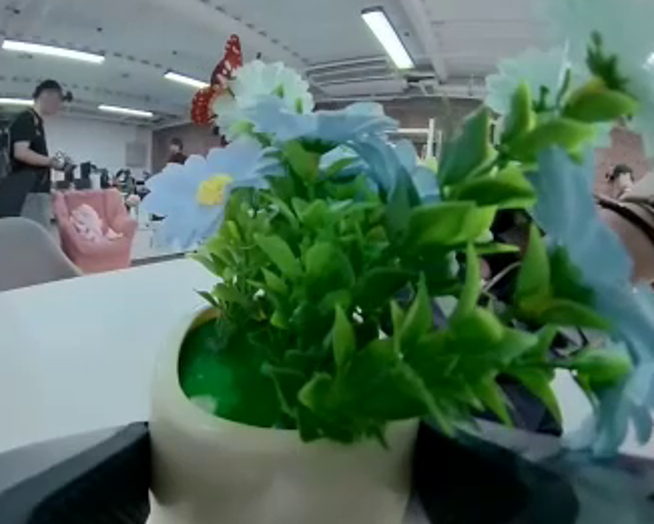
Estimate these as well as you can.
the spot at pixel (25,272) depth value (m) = 0.65
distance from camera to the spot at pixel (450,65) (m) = 3.80
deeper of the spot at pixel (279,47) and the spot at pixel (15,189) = spot at pixel (279,47)
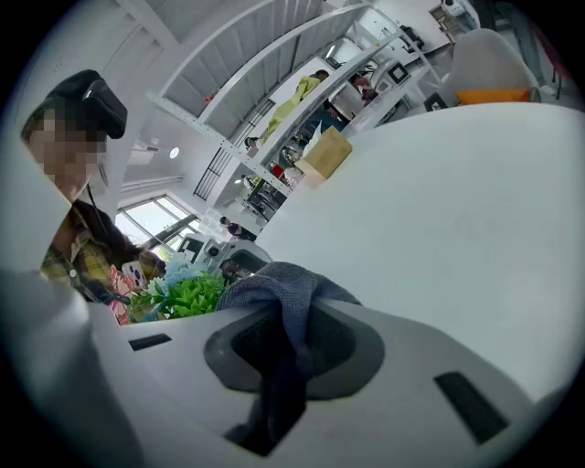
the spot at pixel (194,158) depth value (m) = 5.60
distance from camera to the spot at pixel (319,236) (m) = 0.24
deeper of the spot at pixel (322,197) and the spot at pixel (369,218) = spot at pixel (322,197)
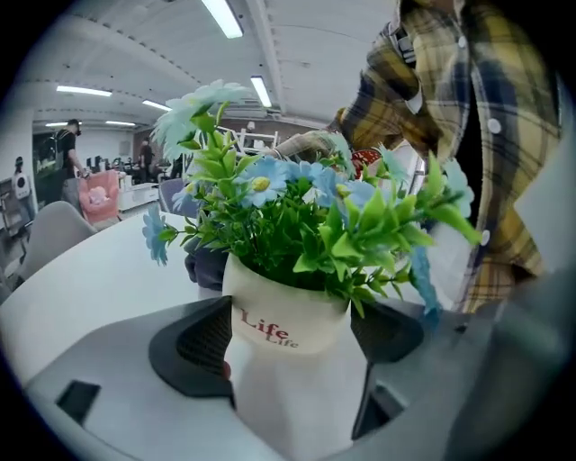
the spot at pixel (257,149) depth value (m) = 3.71
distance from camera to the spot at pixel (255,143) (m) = 3.65
